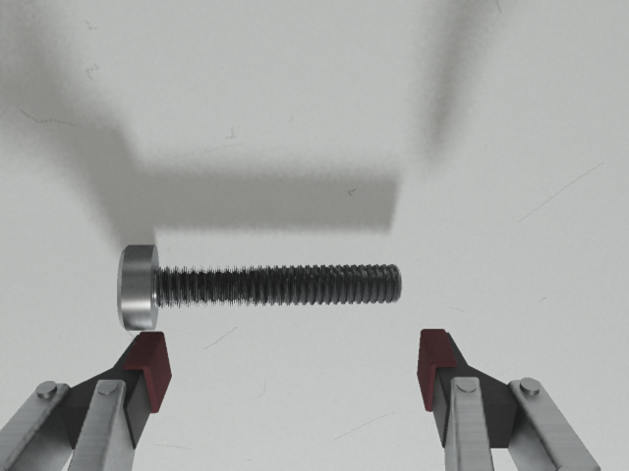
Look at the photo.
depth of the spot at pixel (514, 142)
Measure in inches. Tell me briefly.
That's 5 inches.

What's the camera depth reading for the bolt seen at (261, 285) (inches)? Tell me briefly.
Its depth is about 5 inches.

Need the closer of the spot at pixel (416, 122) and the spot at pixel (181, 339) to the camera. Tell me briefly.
Pretty sure it's the spot at pixel (416, 122).

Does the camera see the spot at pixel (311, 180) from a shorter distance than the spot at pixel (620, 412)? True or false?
true

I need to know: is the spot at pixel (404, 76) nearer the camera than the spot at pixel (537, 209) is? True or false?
true

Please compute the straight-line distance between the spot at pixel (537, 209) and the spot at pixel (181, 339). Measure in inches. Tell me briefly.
5 inches or so.

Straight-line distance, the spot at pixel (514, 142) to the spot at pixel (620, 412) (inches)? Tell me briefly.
About 8 inches apart.

